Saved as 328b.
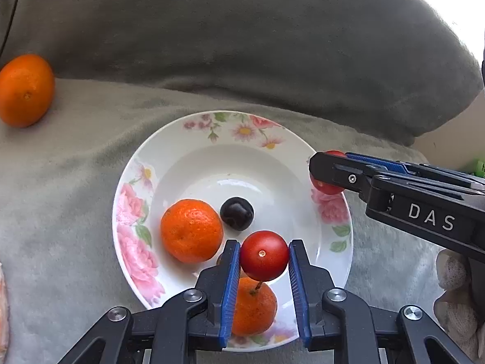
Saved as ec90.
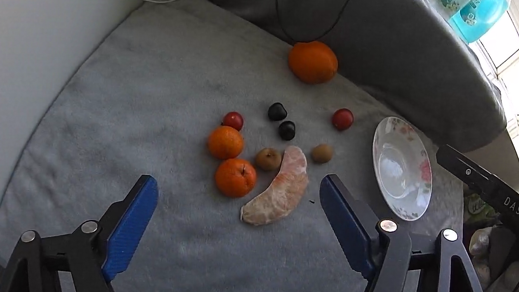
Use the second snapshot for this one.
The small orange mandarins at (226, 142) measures 0.038 m across.
